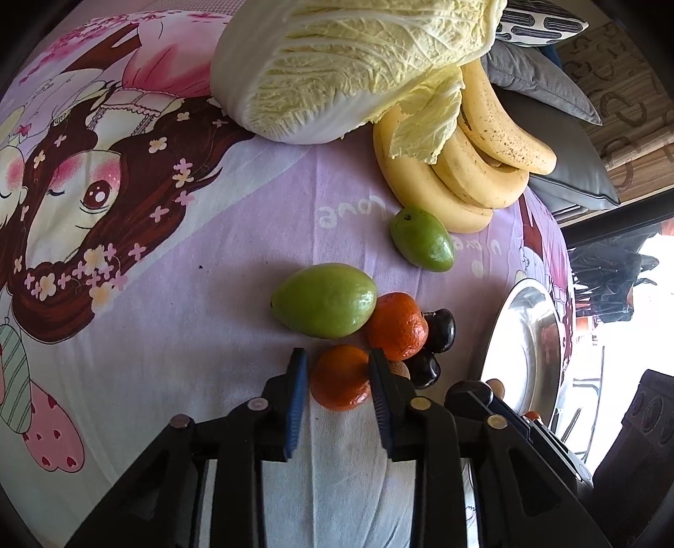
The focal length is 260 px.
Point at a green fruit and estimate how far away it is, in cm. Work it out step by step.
Pixel: (331, 299)
Endpoints: (274, 292), (374, 306)
Size in pixels = √((374 − 274)² + (306 − 292)²) = 101 px
True size ≈ 5.2 cm
Depth = focal length × true size ÷ size in pixels = 260 × 5.2 ÷ 101 = 13.4 cm
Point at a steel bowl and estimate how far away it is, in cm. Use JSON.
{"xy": [520, 353], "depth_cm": 24.5}
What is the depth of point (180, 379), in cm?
11.0
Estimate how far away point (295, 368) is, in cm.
10.7
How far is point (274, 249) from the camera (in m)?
0.142
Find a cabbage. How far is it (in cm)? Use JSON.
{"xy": [300, 71], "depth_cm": 8.2}
